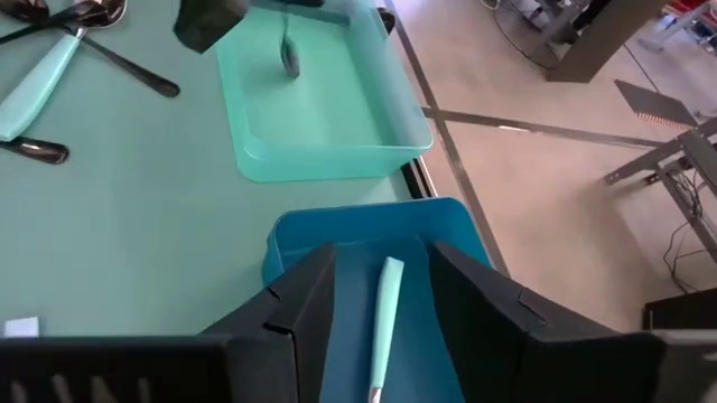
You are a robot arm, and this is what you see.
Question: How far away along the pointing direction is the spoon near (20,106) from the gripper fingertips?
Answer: 182 millimeters

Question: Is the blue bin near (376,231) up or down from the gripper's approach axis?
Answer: down

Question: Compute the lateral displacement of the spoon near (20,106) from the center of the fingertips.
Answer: 260 millimeters left

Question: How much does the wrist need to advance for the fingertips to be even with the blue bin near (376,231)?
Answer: 214 millimeters

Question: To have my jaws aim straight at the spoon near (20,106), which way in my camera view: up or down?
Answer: up

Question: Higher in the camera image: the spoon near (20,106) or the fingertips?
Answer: the spoon near (20,106)

